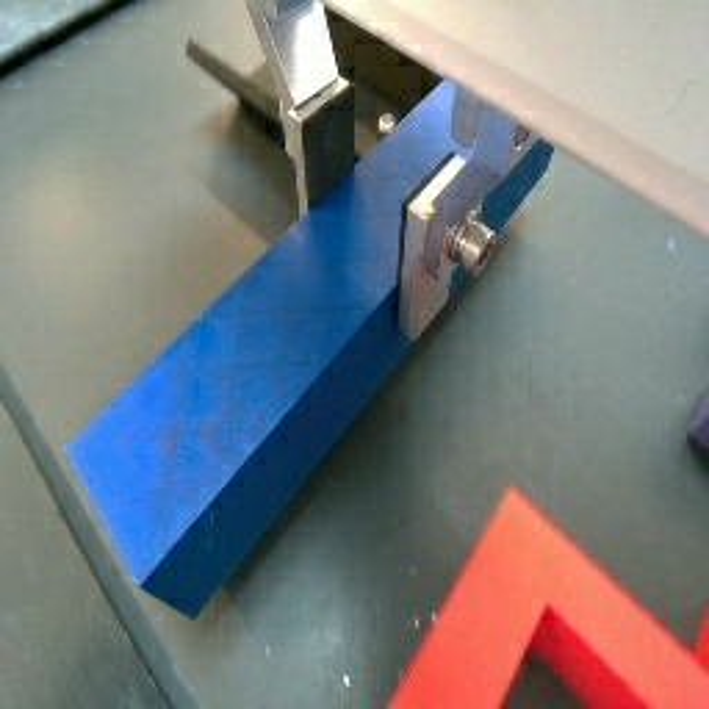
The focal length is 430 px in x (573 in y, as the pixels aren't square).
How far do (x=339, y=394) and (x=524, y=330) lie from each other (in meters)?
0.091

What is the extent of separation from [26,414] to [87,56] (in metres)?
0.223

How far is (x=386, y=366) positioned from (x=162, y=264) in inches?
4.83

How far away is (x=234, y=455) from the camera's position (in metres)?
0.121

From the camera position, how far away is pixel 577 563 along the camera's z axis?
0.117 m

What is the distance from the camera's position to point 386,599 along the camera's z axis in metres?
0.143

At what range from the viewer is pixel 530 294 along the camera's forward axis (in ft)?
0.638

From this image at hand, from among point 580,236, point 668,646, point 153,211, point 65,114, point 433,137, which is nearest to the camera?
point 668,646

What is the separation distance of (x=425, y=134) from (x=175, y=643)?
171 mm

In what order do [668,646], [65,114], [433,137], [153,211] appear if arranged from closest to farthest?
[668,646]
[433,137]
[153,211]
[65,114]

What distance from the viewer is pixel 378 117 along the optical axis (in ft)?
0.797

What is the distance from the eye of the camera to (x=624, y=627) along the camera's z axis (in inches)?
4.30

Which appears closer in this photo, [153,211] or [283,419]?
[283,419]

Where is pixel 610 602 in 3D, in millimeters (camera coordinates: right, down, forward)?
(69, 49, 112)

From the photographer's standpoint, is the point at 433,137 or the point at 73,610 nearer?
the point at 73,610

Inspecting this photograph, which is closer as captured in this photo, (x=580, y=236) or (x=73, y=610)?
(x=73, y=610)

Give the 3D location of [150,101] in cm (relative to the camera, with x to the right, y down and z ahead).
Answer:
(-12.6, -12.2, 27.6)

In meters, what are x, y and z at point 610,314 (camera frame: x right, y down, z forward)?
(0.116, -0.013, 0.188)

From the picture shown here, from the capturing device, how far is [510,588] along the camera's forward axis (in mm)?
114

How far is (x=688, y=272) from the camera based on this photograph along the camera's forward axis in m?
0.196

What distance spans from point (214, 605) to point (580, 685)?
0.373ft

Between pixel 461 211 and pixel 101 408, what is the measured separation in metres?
0.154

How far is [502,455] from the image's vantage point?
0.533ft
